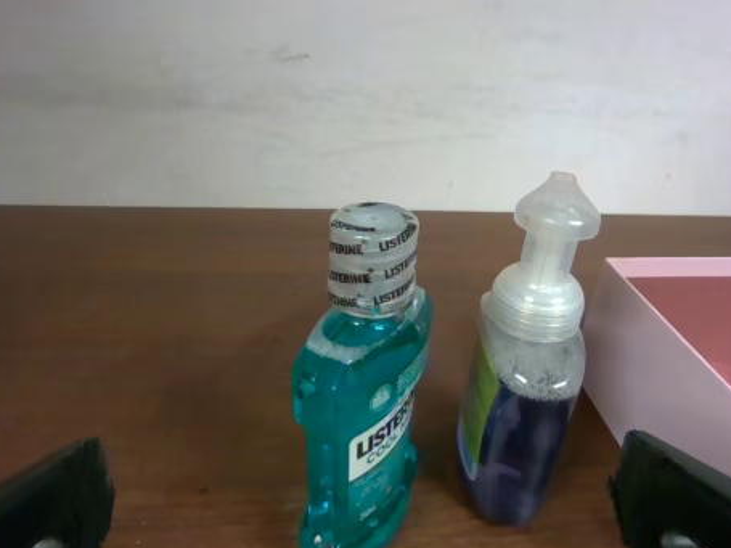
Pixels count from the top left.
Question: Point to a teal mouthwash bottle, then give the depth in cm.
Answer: 339,388, 17.9 centimeters

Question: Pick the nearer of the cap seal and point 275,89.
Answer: The cap seal

